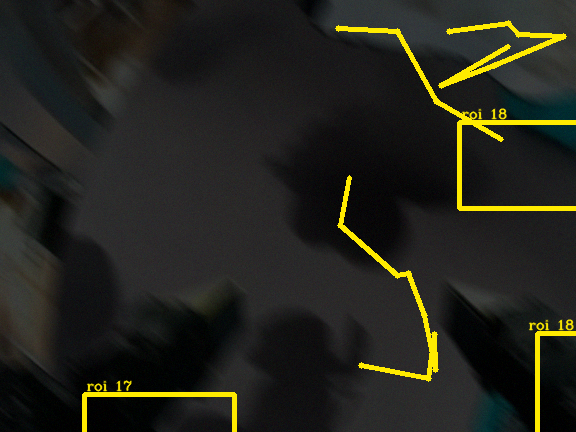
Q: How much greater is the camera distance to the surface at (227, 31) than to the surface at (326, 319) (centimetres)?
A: It's 9 cm farther away.
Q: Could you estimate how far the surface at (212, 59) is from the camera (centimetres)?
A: I'd estimate 39 cm.
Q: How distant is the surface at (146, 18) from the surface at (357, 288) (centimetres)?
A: They're about 202 cm apart.
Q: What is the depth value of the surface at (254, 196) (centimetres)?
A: Roughly 35 cm from the viewpoint.
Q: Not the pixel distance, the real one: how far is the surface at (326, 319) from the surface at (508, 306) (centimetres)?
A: About 26 cm.
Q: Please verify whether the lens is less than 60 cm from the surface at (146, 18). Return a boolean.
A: False
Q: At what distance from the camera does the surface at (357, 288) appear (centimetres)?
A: 32 cm or so.
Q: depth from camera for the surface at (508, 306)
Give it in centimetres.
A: Close to 7 cm.
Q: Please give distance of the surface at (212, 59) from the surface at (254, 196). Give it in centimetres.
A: About 24 cm, straight-line.
